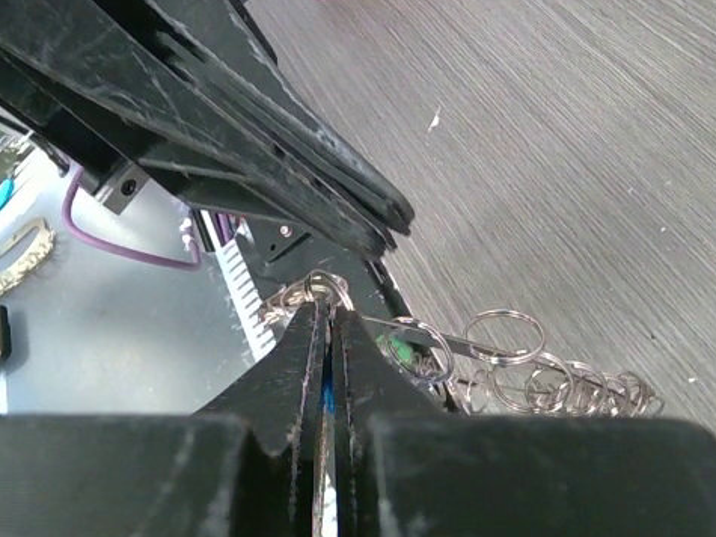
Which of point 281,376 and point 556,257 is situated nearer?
point 281,376

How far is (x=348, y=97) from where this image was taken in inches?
21.57

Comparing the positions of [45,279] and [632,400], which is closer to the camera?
[632,400]

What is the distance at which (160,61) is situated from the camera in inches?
5.49

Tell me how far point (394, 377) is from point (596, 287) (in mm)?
327

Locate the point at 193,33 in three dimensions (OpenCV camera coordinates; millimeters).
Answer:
(-40, -57, 139)

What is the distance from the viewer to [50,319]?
26.77 inches

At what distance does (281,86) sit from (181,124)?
26mm

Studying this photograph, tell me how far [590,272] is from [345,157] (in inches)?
11.46

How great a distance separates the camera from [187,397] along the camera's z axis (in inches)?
21.09

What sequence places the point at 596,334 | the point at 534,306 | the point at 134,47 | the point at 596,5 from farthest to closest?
the point at 596,5, the point at 534,306, the point at 596,334, the point at 134,47

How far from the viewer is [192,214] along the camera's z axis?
1.994 feet

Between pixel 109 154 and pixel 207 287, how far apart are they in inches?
15.19

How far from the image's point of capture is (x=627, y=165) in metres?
0.401

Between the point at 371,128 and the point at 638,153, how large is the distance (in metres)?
0.220

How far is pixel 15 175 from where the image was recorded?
83.4cm

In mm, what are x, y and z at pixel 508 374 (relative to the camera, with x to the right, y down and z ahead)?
(100, 70, 398)

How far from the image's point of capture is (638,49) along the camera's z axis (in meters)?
0.420

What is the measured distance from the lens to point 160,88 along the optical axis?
0.136m

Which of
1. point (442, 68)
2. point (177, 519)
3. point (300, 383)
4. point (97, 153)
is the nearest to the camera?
point (177, 519)

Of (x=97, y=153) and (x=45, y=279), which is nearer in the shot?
(x=97, y=153)

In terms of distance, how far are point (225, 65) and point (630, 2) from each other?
0.402m

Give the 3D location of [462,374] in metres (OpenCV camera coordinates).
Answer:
(0.072, 0.073, 0.413)
